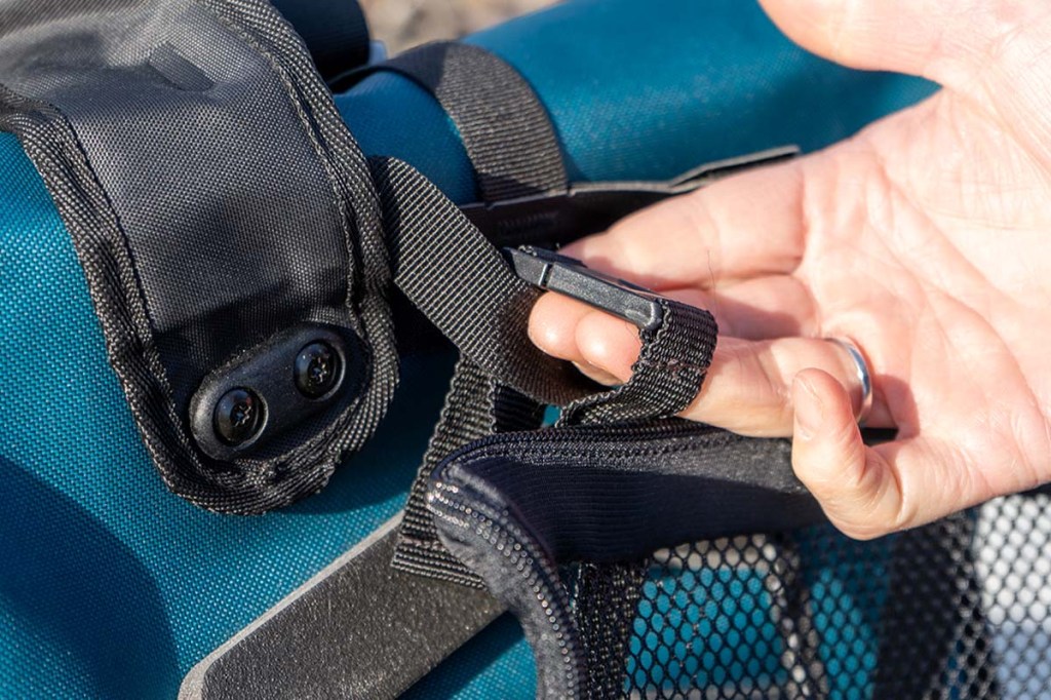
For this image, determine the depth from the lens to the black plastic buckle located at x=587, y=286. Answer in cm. 29 centimetres
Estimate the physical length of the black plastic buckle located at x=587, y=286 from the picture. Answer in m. 0.03 metres
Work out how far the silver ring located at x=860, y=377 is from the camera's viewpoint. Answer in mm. 317 millimetres
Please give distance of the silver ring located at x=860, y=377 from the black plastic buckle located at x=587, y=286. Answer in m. 0.07 metres
